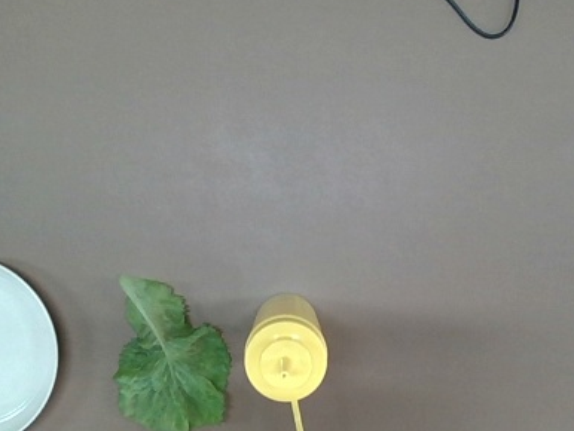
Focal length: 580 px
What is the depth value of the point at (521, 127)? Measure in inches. 23.0
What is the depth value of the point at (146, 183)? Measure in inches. 23.0
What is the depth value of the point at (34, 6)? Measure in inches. 23.3
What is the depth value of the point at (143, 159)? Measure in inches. 23.1
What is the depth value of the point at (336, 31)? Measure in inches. 23.2
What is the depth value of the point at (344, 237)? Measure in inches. 22.9
